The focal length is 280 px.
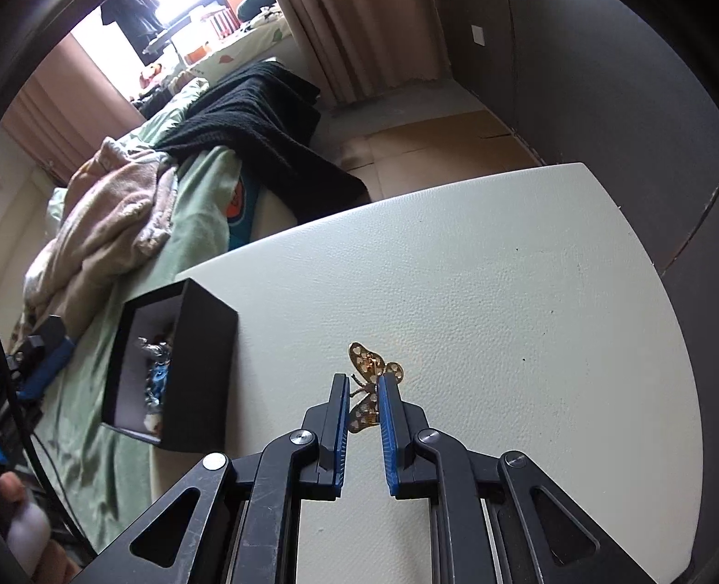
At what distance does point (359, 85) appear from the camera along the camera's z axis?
1.162m

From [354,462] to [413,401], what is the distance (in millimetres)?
49

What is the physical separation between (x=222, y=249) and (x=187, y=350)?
285 millimetres

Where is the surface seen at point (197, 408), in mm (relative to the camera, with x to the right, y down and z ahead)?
(-108, 76, 155)

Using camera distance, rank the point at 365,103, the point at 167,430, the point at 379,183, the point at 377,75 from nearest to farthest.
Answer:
the point at 167,430, the point at 379,183, the point at 377,75, the point at 365,103

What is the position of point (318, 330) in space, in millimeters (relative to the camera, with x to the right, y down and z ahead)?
(-27, 26, 189)

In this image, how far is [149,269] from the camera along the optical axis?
1.080 feet

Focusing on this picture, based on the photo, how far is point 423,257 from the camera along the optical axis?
191mm

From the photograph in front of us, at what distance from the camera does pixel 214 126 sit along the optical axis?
48.0 centimetres

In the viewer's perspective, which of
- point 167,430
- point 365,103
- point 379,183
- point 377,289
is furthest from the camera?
point 365,103

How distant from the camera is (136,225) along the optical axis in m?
0.338

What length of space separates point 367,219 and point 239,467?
7.74 inches

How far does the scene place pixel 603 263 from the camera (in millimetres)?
140

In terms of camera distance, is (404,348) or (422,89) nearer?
(404,348)

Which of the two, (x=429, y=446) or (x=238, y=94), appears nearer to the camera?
(x=429, y=446)

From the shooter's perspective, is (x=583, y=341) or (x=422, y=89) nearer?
(x=583, y=341)

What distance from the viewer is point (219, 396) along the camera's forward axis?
0.178 metres

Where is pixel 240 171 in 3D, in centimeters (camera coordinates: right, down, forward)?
(-24.7, -25.5, 51.7)

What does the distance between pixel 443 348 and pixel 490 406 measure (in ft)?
0.145

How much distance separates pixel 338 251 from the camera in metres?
0.217

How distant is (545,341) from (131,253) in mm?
500

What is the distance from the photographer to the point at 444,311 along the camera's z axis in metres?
0.168

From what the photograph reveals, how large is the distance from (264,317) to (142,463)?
0.212 m
